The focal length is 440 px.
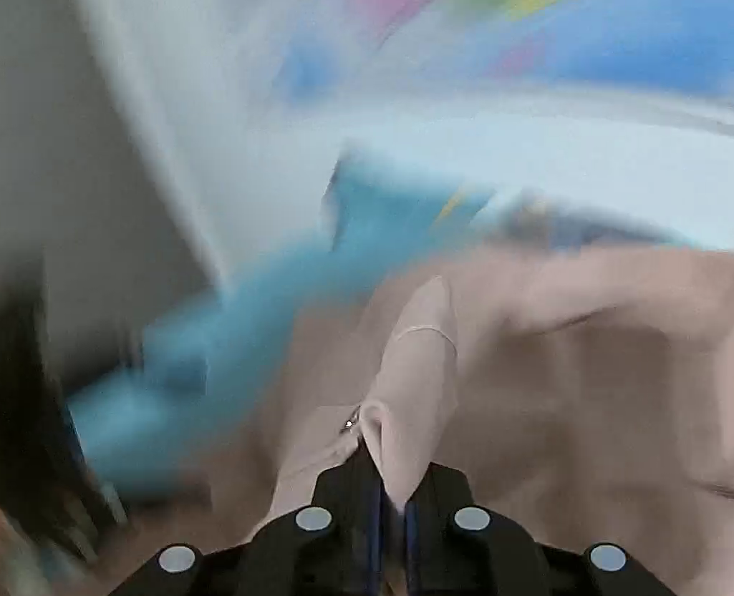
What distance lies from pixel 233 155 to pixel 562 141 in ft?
2.058

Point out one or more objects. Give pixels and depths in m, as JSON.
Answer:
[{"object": "pink jacket", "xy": [636, 398], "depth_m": 0.179}]

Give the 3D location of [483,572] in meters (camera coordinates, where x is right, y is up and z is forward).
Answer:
(0.019, -0.045, 0.061)

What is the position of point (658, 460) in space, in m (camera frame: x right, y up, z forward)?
(0.128, -0.069, 0.154)

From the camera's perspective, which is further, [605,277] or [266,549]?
[605,277]

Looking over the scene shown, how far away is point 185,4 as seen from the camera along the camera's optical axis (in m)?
0.556

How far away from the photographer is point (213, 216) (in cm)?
107.2

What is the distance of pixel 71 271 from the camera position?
1097 mm

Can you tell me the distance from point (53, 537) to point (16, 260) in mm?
1226

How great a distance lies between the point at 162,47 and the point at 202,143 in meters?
0.229

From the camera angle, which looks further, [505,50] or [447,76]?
[447,76]

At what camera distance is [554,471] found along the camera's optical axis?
0.538 ft

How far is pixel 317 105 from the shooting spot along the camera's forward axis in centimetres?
50.2

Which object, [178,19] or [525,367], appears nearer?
[525,367]

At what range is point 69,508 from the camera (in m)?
0.171

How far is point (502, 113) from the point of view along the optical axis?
327 mm

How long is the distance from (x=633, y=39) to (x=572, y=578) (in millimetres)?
291

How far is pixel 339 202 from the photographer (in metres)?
0.558
